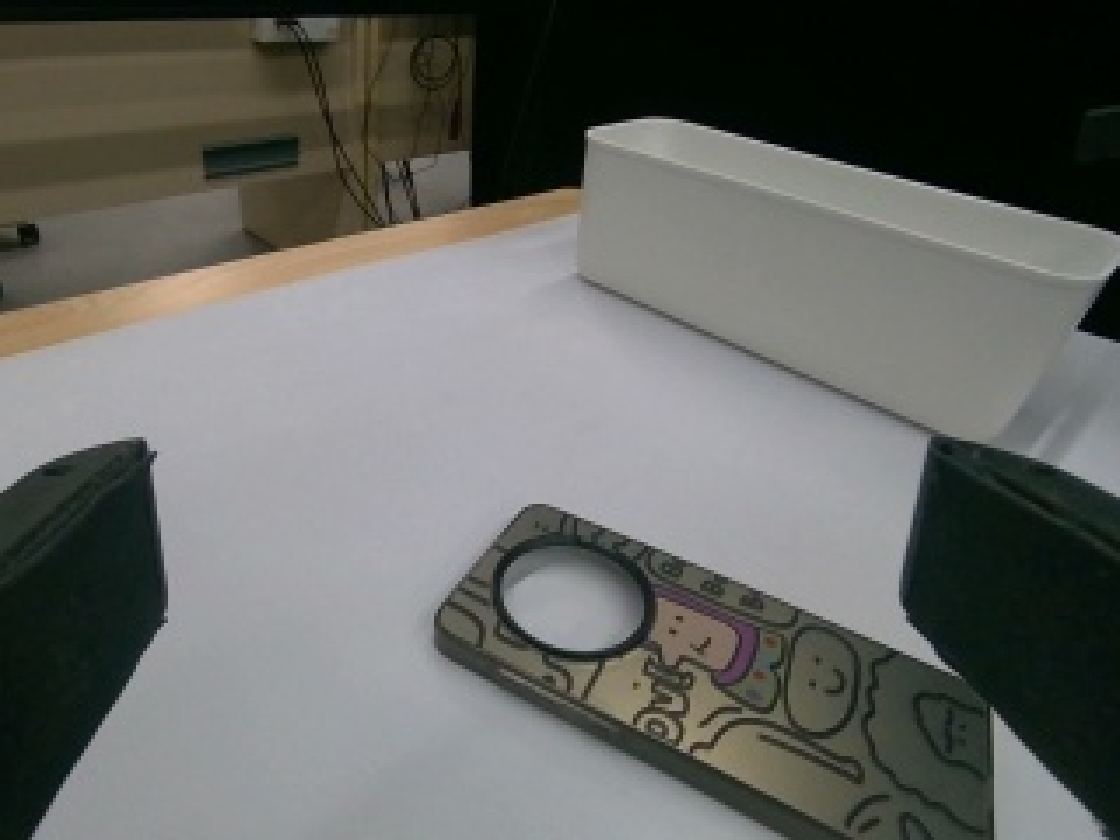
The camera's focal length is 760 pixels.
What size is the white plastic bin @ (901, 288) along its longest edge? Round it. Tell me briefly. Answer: My estimate is 26 cm.
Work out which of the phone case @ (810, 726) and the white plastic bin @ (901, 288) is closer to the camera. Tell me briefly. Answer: the phone case
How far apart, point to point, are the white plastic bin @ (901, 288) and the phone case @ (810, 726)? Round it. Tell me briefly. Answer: It's about 23 cm.
